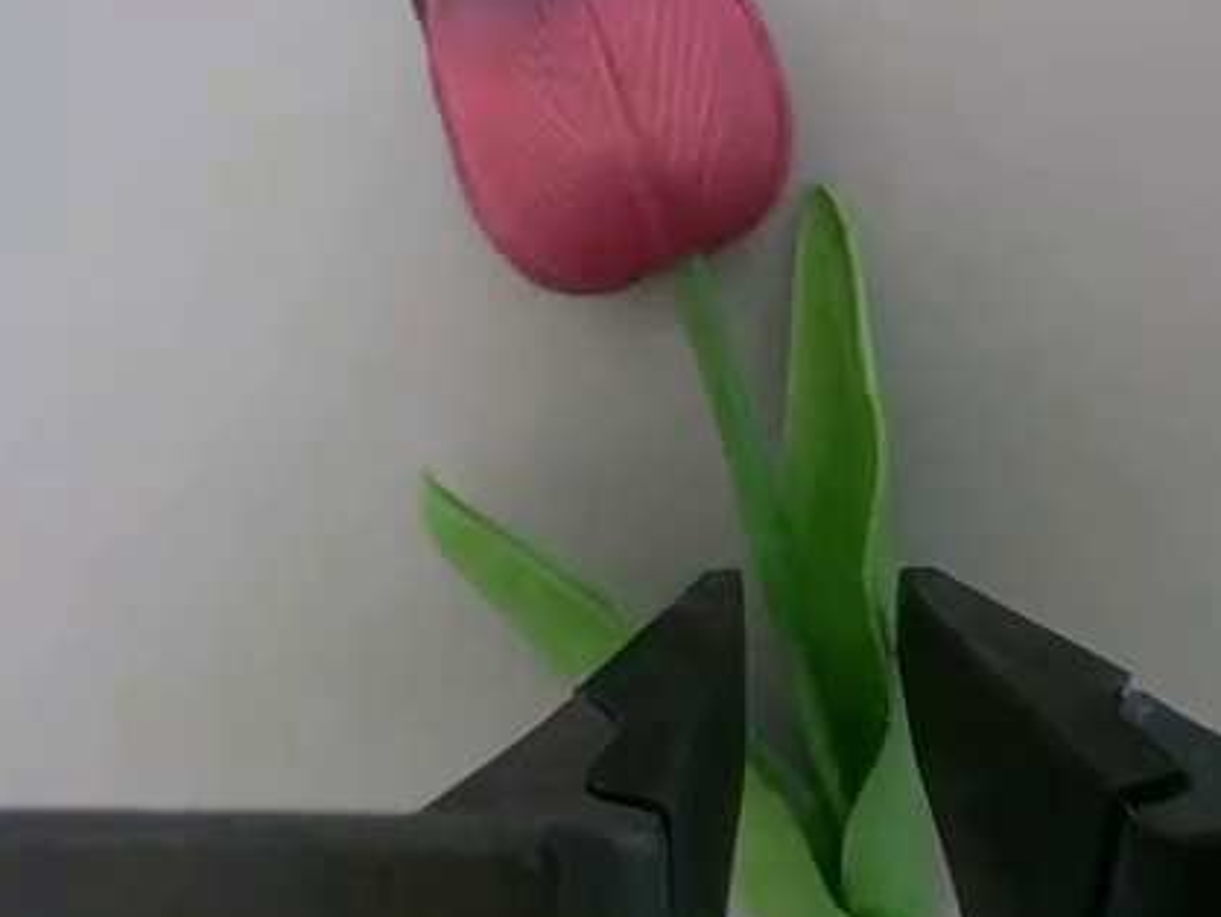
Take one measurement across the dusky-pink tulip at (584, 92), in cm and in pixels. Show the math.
True size ~ 3.4 cm
Opposite edges: (446, 126), (773, 47)
Apparent size = sqrt((773 - 446)**2 + (126 - 47)**2) = 336 px
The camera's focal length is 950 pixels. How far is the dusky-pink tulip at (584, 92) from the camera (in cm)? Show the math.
Distance = focal length * true size / apparent size = 950 * 3.4 / 336 = 9.6 cm
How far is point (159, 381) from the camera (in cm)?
11.9
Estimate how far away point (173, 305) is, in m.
0.117
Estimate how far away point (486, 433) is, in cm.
12.0
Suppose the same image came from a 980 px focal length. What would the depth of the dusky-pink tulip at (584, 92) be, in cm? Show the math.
Distance = focal length * true size / apparent size = 980 * 3.4 / 336 = 9.9 cm
